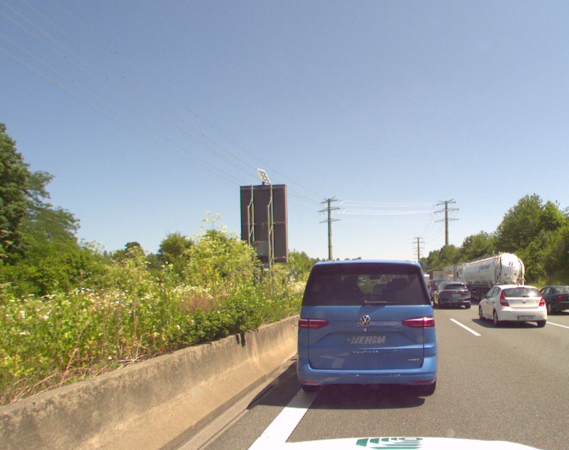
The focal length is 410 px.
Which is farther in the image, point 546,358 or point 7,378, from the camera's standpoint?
point 546,358

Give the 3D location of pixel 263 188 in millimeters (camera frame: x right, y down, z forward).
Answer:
(-445, -927, 11843)

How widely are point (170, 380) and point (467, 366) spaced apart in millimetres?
5043

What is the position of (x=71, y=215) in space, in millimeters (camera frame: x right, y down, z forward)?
(-29341, -739, 69351)

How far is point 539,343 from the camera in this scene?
8772 mm

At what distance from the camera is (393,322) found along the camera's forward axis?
4816 mm

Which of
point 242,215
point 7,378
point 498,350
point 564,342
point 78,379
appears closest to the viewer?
point 7,378

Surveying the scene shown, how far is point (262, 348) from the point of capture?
737 cm

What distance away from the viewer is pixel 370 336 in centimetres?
488

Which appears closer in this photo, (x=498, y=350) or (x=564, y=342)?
(x=498, y=350)

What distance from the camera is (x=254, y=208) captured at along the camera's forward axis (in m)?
11.9

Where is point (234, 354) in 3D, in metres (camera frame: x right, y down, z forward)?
(-0.69, 1.88, 6.18)

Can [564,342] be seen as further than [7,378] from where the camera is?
Yes

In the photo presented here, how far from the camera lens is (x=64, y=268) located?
3616cm

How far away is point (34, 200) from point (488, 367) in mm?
71322

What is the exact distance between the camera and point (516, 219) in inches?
2334

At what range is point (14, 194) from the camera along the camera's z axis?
54.9m

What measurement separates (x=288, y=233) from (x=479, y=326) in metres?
7.37

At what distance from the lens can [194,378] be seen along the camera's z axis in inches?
196

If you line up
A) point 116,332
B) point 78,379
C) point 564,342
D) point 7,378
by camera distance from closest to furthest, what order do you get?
point 7,378, point 78,379, point 116,332, point 564,342

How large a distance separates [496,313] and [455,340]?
4.12m

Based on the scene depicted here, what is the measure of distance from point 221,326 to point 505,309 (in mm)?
10544

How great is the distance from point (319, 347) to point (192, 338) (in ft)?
5.33
